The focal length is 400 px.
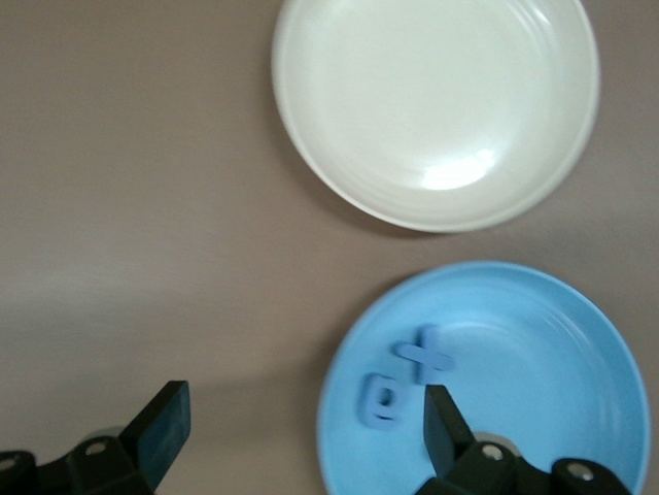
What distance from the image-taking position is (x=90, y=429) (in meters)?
0.249

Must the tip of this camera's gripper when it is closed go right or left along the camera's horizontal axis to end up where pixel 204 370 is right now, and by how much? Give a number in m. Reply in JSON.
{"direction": "left", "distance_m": 0.071}

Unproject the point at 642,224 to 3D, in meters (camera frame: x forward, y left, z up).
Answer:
(0.269, -0.210, 0.019)

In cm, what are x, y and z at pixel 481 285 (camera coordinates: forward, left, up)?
(24.7, -9.2, -2.1)

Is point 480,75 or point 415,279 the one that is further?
point 480,75

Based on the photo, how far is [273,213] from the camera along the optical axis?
259 mm

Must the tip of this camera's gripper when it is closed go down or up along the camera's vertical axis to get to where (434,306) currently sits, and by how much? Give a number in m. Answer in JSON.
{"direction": "up", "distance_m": 0.028}

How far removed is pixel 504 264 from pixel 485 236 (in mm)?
33

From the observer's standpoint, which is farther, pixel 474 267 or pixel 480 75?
pixel 480 75

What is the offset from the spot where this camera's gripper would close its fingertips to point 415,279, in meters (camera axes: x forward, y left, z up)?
(0.073, -0.059, 0.046)

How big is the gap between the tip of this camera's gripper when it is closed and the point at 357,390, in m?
0.089

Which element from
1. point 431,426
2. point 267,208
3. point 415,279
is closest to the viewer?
point 431,426

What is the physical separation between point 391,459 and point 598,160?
0.792 ft

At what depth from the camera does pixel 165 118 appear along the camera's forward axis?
258 millimetres

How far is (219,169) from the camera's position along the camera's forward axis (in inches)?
10.17

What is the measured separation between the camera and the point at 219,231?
10.11 inches

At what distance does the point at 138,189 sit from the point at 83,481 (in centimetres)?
20.0

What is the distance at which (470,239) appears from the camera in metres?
0.263

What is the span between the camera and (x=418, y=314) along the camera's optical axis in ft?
0.820

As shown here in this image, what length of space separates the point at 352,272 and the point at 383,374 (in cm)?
6.7

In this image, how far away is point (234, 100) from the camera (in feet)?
0.855

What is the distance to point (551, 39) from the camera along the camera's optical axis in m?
0.263

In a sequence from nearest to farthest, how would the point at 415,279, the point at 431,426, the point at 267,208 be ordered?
the point at 431,426, the point at 415,279, the point at 267,208

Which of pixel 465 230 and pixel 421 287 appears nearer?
pixel 421 287

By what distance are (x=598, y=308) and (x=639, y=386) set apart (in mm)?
51

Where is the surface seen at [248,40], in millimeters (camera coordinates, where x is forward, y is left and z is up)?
(263, 56, 140)

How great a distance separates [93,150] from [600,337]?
339 mm
